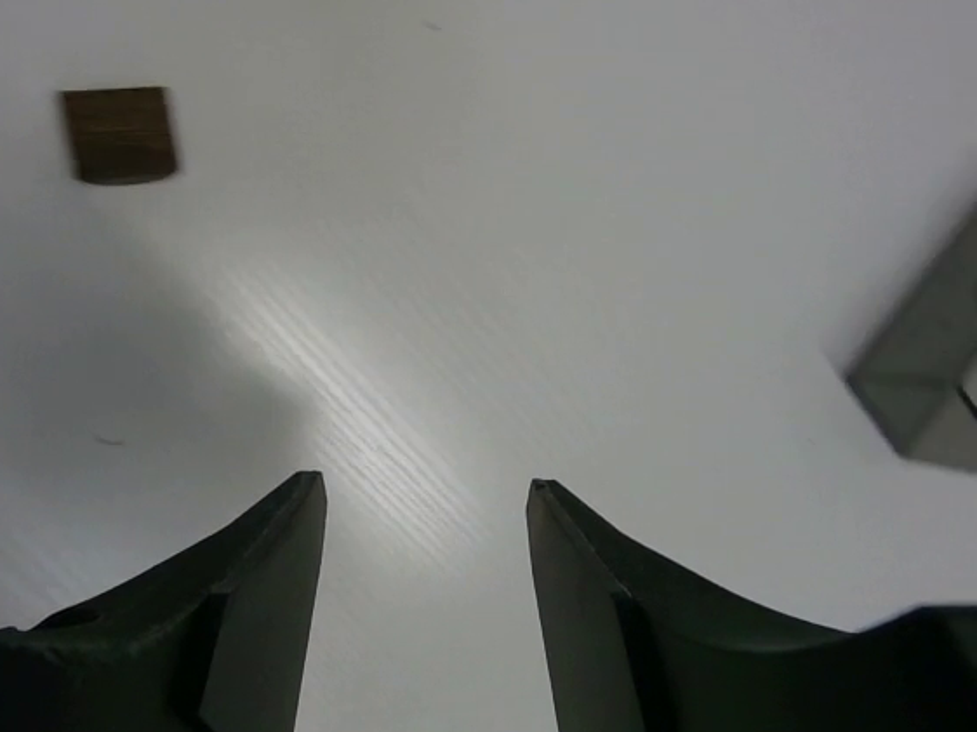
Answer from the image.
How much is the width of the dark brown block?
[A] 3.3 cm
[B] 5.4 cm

[A]

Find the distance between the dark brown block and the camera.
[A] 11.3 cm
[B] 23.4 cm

[B]

